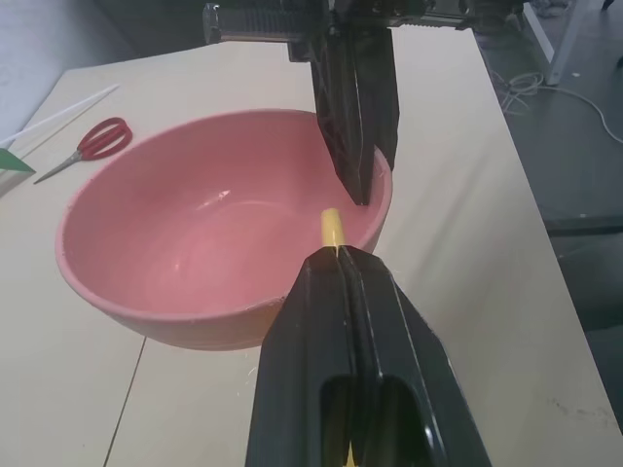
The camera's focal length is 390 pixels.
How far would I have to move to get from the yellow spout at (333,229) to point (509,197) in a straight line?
0.300 m

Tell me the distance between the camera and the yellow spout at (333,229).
0.115 m

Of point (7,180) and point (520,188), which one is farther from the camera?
Point (7,180)

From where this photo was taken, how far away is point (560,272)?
0.302 m

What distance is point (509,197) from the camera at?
0.355 m

